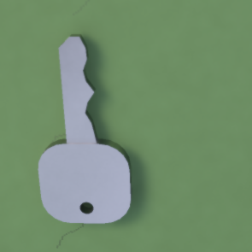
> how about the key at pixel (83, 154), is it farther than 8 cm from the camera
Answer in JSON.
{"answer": true}
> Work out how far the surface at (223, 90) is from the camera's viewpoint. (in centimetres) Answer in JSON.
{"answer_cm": 16.1}
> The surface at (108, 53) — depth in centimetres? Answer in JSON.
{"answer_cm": 16.1}
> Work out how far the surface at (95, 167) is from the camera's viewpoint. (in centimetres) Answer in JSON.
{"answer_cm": 17.1}
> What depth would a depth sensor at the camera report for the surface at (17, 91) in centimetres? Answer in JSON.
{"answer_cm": 16.8}
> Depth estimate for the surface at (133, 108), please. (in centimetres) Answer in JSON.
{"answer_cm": 16.6}
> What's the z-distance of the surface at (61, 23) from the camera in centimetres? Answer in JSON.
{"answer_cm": 15.9}
